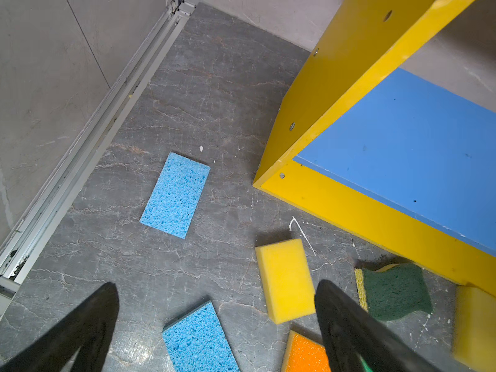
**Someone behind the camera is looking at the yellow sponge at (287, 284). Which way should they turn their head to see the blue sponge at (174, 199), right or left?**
left

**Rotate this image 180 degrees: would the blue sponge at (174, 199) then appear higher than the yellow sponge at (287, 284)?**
no

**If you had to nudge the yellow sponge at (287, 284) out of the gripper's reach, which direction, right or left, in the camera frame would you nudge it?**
right

